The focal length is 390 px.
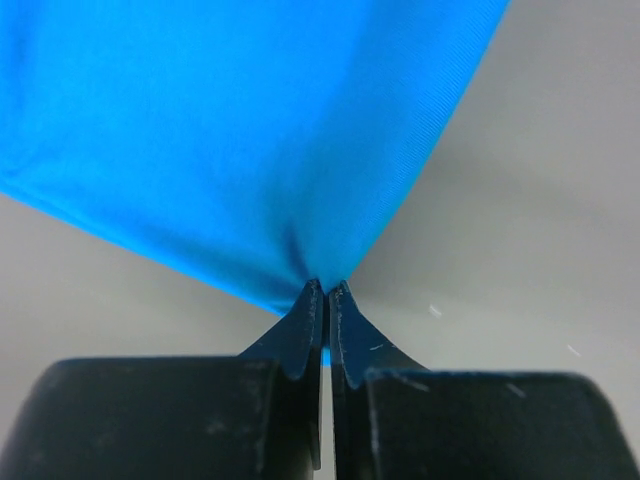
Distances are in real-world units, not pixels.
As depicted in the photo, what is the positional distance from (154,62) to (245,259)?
0.077m

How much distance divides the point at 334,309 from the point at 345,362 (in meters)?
0.037

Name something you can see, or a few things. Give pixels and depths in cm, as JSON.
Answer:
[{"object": "blue cloth", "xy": [251, 140], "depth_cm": 13.7}]

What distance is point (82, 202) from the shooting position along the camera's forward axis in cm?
15.9

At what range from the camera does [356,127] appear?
0.414 ft

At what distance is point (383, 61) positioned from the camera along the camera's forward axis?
117 mm

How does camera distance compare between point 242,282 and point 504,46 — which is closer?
point 504,46

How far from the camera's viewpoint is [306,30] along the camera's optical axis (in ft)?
0.394

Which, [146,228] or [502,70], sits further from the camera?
[146,228]

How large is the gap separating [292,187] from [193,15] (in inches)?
2.51

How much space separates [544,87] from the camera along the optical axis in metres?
0.113

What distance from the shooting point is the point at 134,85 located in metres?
0.138

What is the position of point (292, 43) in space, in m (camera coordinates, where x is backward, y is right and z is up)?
(-0.122, -0.010, 0.062)

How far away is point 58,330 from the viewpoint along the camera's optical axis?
7.86 inches

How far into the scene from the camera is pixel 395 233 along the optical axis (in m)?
0.140

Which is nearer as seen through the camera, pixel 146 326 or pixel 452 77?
pixel 452 77

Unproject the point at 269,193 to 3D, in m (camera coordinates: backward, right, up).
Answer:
(-0.142, -0.020, 0.017)

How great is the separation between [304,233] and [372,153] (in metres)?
0.038
